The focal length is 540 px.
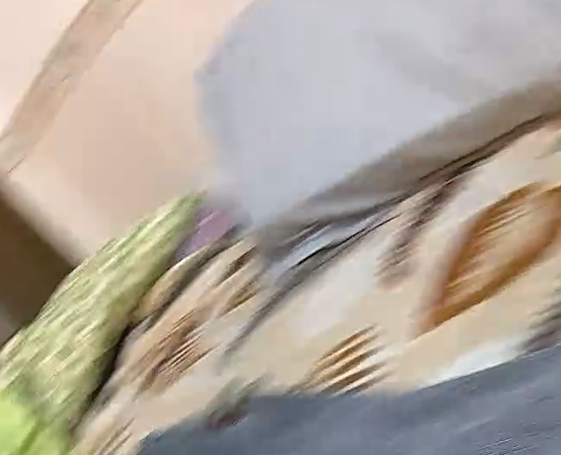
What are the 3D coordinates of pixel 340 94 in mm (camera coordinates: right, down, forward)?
(60, -151, 591)

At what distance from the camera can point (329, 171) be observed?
0.592m

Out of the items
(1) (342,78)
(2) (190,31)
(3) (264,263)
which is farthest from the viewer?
(2) (190,31)

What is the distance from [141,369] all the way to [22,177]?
85.6 centimetres

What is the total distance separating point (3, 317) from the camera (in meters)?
1.190

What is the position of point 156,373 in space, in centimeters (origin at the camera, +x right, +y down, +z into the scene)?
(-18.0, 19.4, 72.2)

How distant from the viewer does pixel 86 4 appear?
107.9 centimetres

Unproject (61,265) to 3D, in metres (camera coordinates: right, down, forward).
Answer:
(-0.588, 0.065, 1.347)

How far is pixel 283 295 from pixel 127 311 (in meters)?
0.400

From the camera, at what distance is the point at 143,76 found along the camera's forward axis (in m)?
1.144

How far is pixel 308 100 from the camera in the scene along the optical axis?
62.0 centimetres

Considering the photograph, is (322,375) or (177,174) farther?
(177,174)

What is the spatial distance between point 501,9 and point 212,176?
670 millimetres

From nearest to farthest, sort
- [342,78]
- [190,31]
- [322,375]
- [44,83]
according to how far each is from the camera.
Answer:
[322,375] → [342,78] → [190,31] → [44,83]

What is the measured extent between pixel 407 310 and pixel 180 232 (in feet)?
2.012

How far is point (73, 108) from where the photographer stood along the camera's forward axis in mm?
1256

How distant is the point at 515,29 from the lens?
1.528ft

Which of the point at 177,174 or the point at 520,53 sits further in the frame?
the point at 177,174

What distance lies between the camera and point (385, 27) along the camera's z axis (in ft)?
1.844

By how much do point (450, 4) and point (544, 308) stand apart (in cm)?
35.3

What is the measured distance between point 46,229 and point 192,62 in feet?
1.981

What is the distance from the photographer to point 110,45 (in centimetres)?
112.3

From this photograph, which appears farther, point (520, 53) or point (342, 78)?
point (342, 78)
